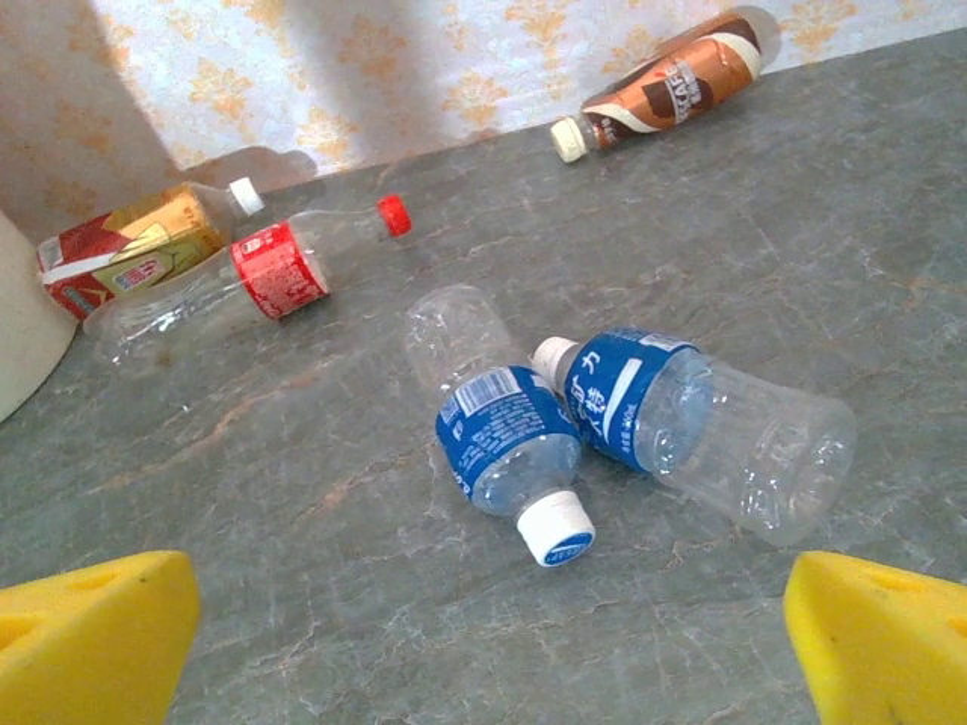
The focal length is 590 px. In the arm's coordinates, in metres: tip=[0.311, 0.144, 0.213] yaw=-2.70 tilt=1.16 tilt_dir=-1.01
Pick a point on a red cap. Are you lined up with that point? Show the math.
Red cap: at (390, 207)
Going straight down, the gripper lands: below the image
Error right in the image ≈ -0.115 m
Error up in the image ≈ 0.332 m
Image right, in the arm's axes = (cos(yaw), sin(yaw)) = (cos(-2.70), sin(-2.70)) = (-0.904, -0.427)
Image up, in the arm's axes = (-sin(yaw), cos(yaw)) = (0.427, -0.904)
Move = error right · image right + error up · image up = -0.115 · (-0.904, -0.427) + 0.332 · (0.427, -0.904) = (0.246, -0.251) m
Target = tip + move = (0.311, 0.144) + (0.246, -0.251) = (0.557, -0.107) m
Distance to move = √(0.246² + (-0.251)²) = 0.351 m
Lined up (within 0.02 m)? 0.351 ≥ 0.02, so no
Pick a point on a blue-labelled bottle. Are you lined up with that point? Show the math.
Blue-labelled bottle: at (505, 431)
Going straight down, the gripper lands: below the image
Error right in the image ≈ -0.029 m
Error up in the image ≈ 0.114 m
Image right, in the arm's axes = (cos(yaw), sin(yaw)) = (cos(-2.70), sin(-2.70)) = (-0.904, -0.427)
Image up, in the arm's axes = (-sin(yaw), cos(yaw)) = (0.427, -0.904)
Move = error right · image right + error up · image up = -0.029 · (-0.904, -0.427) + 0.114 · (0.427, -0.904) = (0.075, -0.091) m
Target = tip + move = (0.311, 0.144) + (0.075, -0.091) = (0.386, 0.053) m
Distance to move = √(0.075² + (-0.091)²) = 0.118 m
Lined up (within 0.02 m)? 0.118 ≥ 0.02, so no
